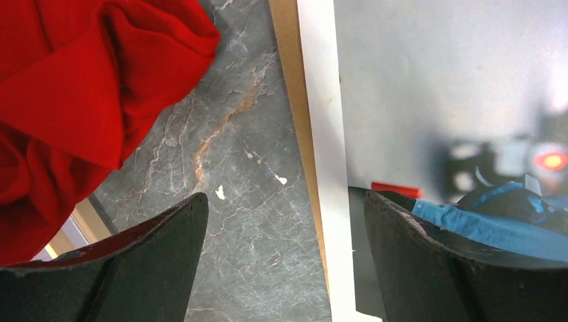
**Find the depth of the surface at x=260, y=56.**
148 mm.

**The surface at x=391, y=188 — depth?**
147 mm.

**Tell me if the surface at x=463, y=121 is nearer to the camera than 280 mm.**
Yes.

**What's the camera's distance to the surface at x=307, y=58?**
138 mm.

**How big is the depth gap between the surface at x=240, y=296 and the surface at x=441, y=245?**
146 mm.

